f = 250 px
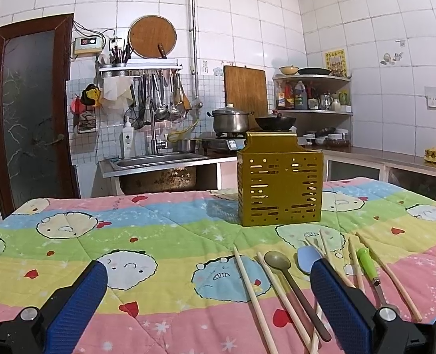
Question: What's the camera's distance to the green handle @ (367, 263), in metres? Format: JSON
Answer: {"value_m": 0.27}

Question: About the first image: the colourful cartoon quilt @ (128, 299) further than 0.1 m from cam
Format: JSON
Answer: {"value": true}

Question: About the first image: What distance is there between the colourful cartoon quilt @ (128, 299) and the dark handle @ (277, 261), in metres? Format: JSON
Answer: {"value_m": 0.19}

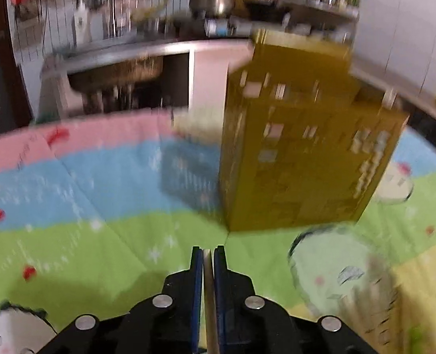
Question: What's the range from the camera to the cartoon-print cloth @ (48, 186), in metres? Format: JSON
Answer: {"value_m": 0.24}

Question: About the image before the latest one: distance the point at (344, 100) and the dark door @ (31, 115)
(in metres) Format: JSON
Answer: {"value_m": 2.56}

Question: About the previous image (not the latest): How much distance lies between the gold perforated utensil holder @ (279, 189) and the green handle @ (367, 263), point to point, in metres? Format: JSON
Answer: {"value_m": 0.20}

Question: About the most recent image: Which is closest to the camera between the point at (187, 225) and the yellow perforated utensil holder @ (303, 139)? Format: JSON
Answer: {"value": "yellow perforated utensil holder @ (303, 139)"}

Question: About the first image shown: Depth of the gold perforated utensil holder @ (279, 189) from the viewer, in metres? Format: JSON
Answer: {"value_m": 0.42}

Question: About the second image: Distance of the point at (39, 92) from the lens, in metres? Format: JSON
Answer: {"value_m": 1.11}

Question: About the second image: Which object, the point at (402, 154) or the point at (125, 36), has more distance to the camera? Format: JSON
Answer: {"value": "point at (125, 36)"}

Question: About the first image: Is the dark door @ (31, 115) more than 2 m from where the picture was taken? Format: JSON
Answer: {"value": false}

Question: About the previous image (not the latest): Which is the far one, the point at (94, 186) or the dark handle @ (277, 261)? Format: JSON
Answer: {"value": "point at (94, 186)"}

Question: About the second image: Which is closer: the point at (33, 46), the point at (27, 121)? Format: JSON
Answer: {"value": "point at (33, 46)"}

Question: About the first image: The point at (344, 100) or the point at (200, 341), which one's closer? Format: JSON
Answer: {"value": "point at (200, 341)"}

